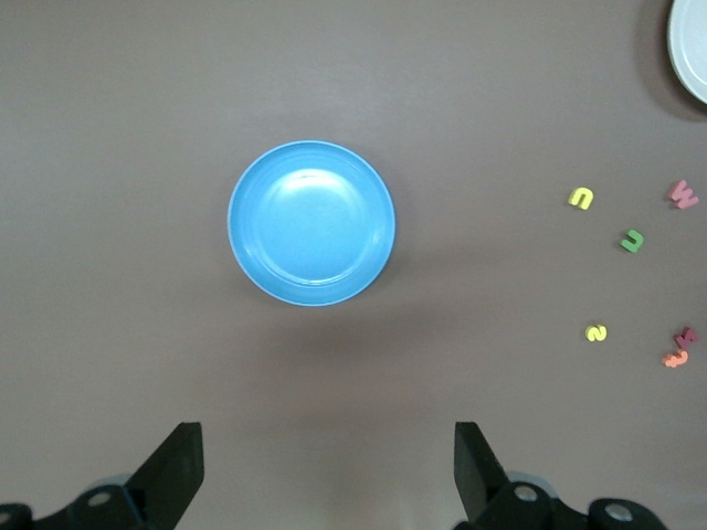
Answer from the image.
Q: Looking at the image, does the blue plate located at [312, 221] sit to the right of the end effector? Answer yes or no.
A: no
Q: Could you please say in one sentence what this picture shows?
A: The picture shows a grey surface seen from above, with a blue plate, part of a pale plate, some small colourful pieces and the black fingers of a gripper.
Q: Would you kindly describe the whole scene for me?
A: A round blue plate sits on a plain grey surface, with part of a pale plate visible in the top right corner. Small, colourful, letter-like pieces are scattered on the right side. Two black gripper fingers reach in from the bottom edge.
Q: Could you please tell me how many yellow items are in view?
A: There are two yellow items in view.
